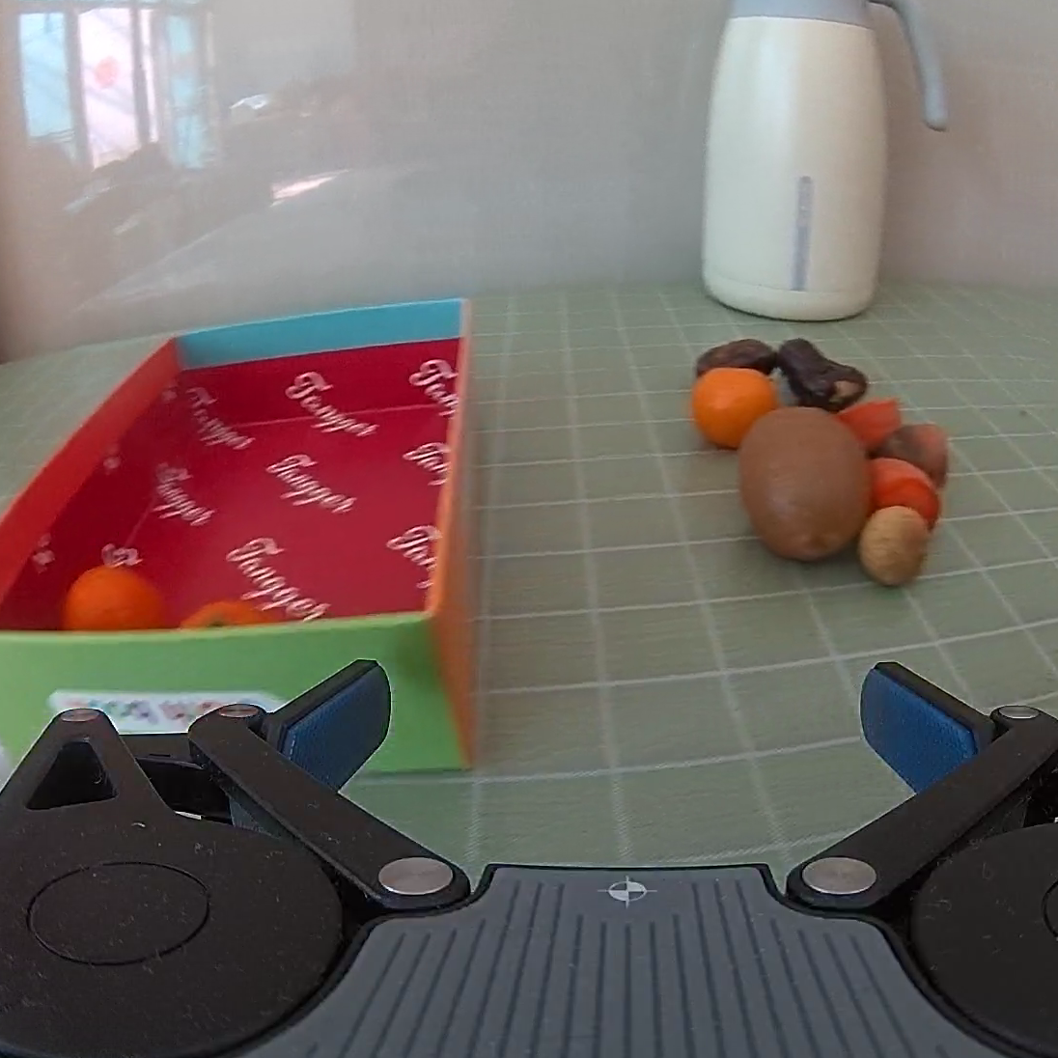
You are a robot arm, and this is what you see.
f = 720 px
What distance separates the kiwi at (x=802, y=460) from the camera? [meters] 0.244 meters
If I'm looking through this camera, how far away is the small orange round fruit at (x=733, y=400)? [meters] 0.310 meters
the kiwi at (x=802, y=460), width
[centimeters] 4.6 centimeters
